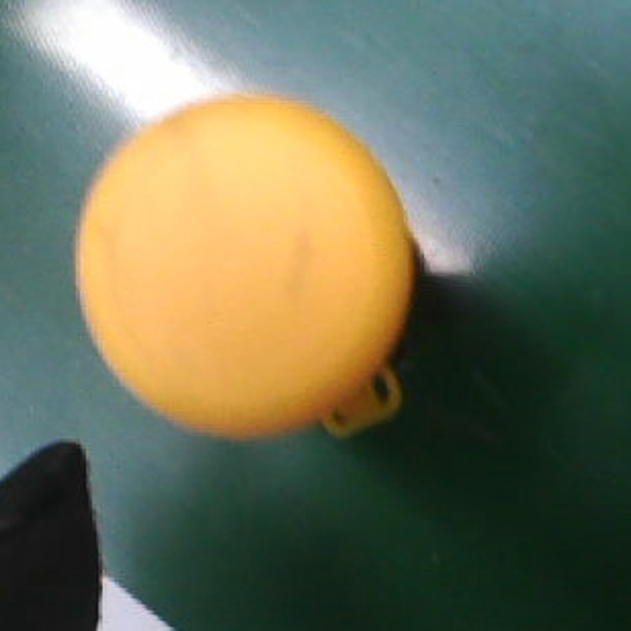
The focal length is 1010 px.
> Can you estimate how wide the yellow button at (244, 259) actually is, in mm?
Maybe 37 millimetres.
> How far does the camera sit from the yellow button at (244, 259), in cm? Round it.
It's about 11 centimetres away.
